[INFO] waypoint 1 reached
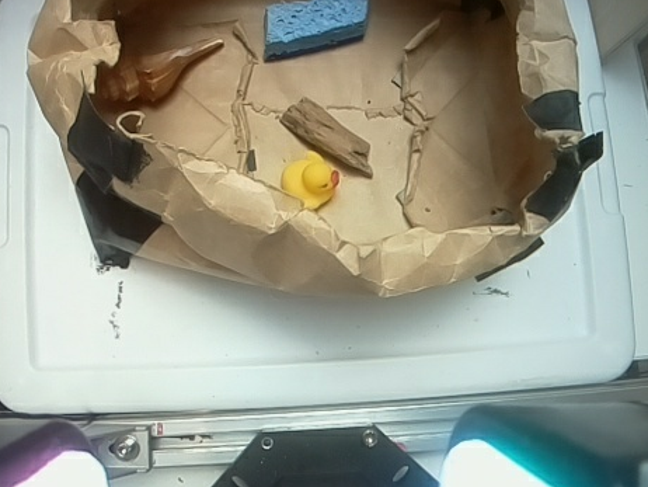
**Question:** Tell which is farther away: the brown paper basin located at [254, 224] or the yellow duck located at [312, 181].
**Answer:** The yellow duck

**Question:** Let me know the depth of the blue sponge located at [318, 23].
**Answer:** Approx. 30.0 cm

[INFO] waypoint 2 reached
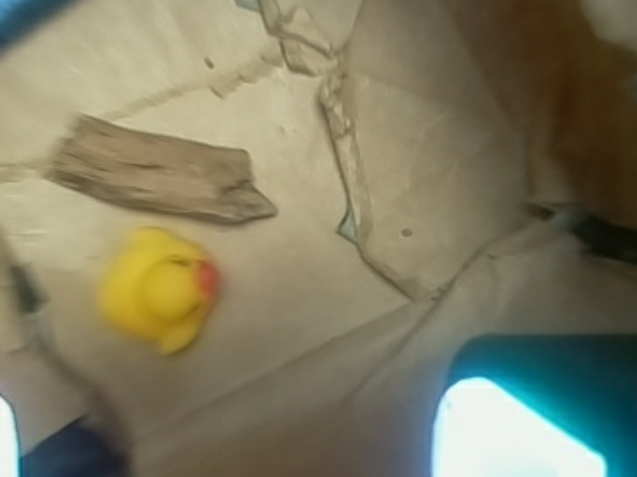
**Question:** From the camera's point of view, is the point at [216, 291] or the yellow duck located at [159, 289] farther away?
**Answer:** The point at [216, 291]

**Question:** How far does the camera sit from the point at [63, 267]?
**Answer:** Approx. 16.4 cm

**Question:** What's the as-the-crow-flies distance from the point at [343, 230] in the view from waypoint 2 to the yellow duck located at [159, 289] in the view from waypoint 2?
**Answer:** Approx. 6.0 cm

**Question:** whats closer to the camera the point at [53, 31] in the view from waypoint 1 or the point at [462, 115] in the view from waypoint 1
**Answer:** The point at [53, 31] in the view from waypoint 1

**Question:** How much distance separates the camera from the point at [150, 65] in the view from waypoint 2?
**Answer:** Approx. 16.9 cm

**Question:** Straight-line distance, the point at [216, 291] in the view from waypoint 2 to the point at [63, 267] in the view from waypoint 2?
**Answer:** Approx. 4.7 cm

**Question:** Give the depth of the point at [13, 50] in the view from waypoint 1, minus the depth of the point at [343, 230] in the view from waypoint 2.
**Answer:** 11.9 cm

